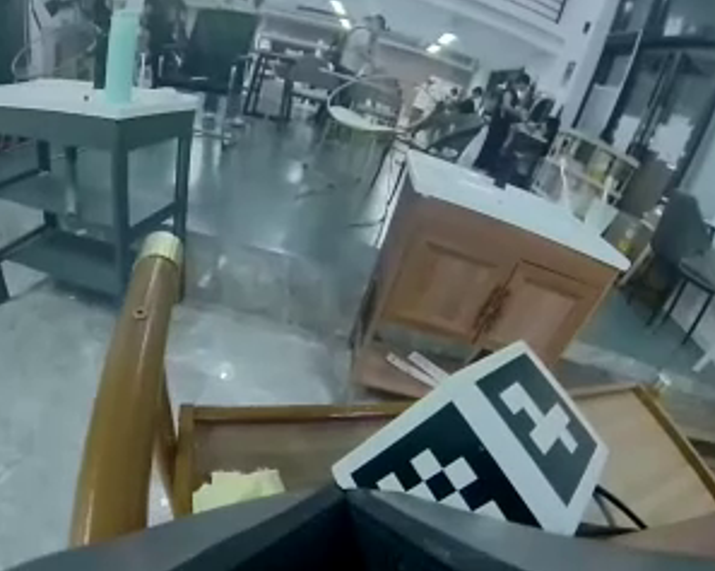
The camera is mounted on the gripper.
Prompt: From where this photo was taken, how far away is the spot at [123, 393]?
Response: 5.3 inches

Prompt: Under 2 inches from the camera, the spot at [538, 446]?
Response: No

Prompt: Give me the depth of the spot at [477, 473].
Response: 4.2 inches

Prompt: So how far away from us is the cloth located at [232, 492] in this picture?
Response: 8.1 inches

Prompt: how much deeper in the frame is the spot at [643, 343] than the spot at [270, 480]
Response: 59.5 inches

